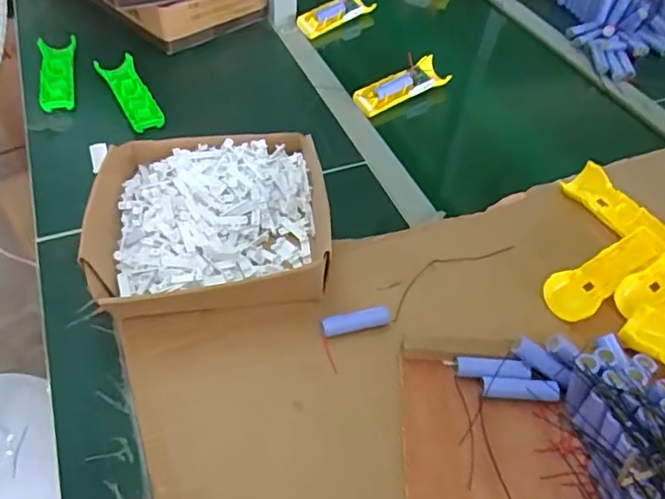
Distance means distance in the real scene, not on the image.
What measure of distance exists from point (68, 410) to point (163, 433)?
0.276 ft

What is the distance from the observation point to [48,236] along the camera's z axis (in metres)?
0.626

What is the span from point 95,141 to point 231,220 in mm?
260

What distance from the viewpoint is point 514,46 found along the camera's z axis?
2.018 metres

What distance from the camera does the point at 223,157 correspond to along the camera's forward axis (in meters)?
0.642

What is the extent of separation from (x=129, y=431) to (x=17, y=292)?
4.364 ft

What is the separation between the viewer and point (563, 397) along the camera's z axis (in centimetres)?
49.0

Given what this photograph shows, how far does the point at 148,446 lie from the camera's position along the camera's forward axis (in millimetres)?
504

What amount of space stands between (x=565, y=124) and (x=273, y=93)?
1.603 metres

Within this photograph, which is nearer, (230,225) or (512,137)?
(230,225)

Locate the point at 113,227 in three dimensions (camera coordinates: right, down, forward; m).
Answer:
(-0.230, -0.023, 0.594)

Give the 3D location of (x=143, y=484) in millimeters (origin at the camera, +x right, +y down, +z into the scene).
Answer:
(-152, 188, 455)

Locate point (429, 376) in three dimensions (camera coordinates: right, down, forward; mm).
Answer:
(88, 115, 512)

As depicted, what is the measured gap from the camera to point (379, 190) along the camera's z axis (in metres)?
0.712

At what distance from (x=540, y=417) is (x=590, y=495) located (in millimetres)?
68

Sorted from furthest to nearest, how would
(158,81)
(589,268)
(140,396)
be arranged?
(158,81) > (589,268) > (140,396)

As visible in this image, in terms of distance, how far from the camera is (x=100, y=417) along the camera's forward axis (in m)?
0.494

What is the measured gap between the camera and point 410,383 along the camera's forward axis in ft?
1.681

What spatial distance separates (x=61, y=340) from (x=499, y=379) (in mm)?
411

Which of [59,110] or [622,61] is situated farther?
[622,61]

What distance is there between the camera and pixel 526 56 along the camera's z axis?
2018mm

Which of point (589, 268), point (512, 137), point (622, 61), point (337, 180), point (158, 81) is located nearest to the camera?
point (589, 268)

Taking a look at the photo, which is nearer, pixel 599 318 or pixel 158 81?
pixel 599 318
